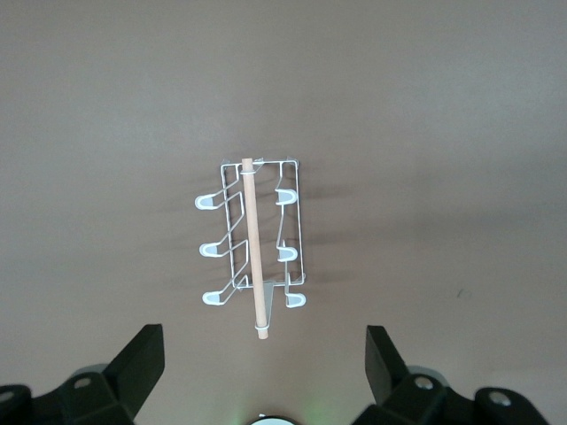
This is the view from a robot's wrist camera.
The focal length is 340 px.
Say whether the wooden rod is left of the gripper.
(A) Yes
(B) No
A
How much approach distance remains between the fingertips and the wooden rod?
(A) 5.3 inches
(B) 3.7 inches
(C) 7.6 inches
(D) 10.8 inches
D
